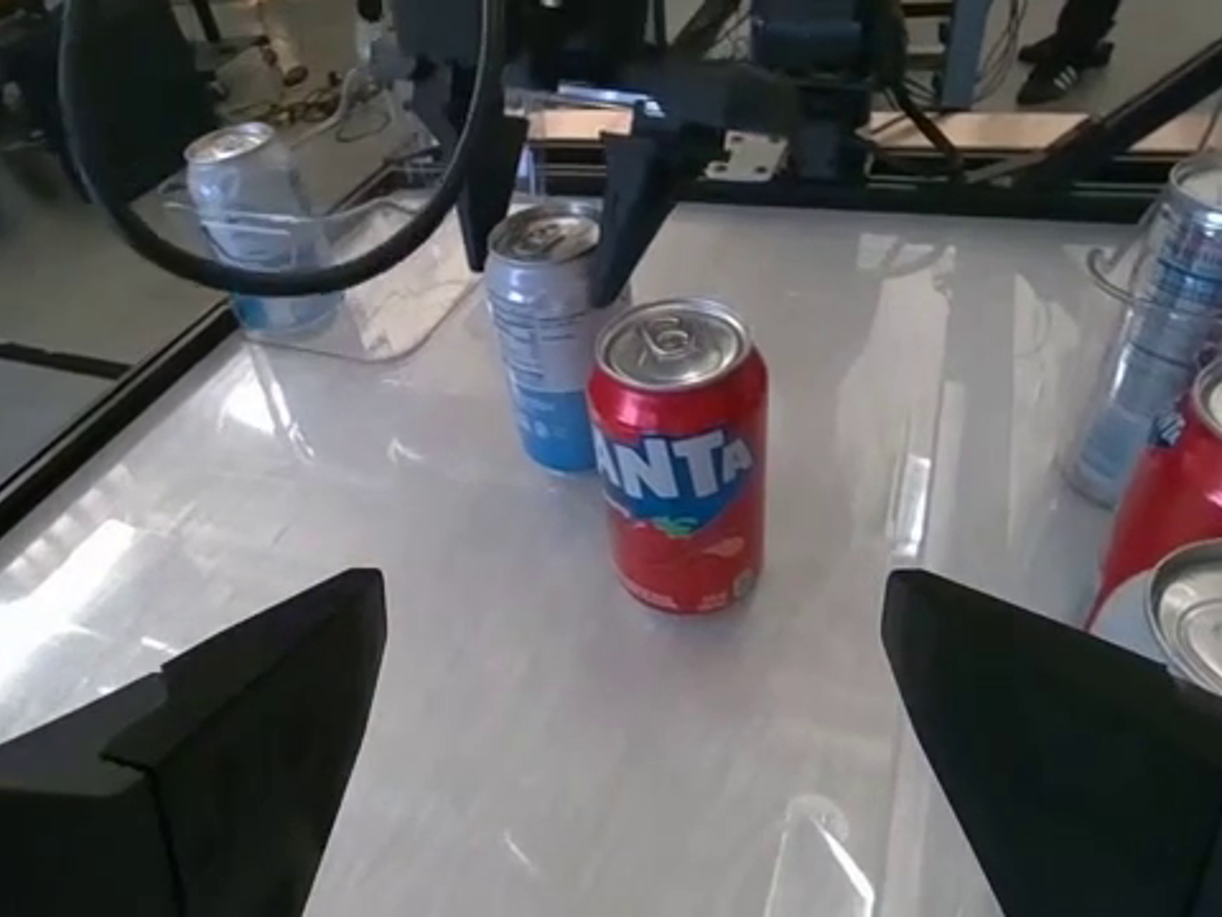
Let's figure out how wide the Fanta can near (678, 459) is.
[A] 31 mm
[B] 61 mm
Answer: B
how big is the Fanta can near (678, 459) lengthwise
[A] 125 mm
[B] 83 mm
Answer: A
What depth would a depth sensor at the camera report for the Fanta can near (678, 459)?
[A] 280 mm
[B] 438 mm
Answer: A
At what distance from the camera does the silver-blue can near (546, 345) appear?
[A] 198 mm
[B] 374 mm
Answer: B
